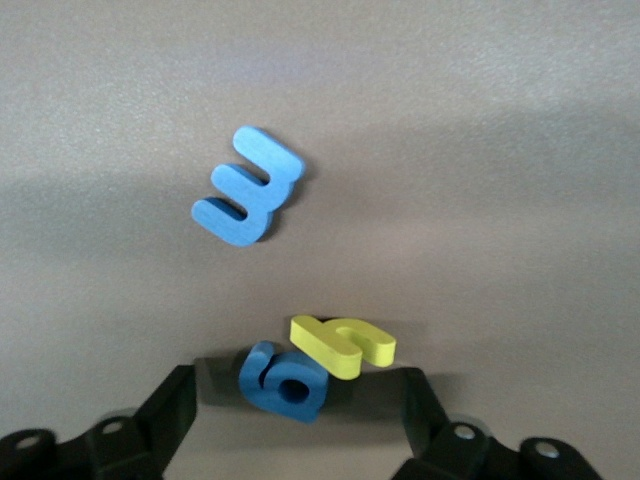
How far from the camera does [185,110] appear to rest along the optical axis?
0.126 meters

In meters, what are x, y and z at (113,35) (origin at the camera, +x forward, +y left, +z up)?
(0.122, 0.067, 0.066)

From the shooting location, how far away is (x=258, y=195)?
12.4cm

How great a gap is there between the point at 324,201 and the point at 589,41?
3.57 inches

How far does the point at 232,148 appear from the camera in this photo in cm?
12.8

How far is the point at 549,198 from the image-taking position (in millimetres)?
124

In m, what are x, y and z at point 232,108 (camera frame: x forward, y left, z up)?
(0.125, 0.029, 0.044)

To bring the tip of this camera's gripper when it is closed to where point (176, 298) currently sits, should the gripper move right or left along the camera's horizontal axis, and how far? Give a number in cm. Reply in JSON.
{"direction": "left", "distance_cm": 4.4}

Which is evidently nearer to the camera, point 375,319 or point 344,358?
point 344,358

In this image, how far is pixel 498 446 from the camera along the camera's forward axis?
0.109 meters

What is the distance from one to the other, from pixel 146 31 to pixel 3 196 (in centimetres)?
8.0

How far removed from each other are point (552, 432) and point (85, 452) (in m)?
0.157

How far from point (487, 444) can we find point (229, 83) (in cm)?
13.1

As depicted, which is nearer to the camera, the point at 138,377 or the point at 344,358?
the point at 344,358

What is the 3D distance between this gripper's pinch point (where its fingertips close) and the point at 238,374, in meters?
0.029

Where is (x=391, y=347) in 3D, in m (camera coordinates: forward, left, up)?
(0.124, -0.022, -0.033)

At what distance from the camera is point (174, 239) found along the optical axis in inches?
5.44

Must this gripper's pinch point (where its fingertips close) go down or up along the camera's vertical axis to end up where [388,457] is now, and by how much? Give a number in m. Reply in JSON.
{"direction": "down", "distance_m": 0.023}

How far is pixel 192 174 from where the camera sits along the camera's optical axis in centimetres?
13.2

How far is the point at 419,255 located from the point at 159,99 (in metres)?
0.101

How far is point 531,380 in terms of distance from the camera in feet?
0.461

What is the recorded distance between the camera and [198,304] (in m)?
0.144

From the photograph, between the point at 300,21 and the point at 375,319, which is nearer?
the point at 300,21

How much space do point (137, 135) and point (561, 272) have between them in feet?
0.492

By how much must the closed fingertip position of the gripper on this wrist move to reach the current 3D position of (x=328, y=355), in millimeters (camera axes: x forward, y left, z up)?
(-44, -12, 28)
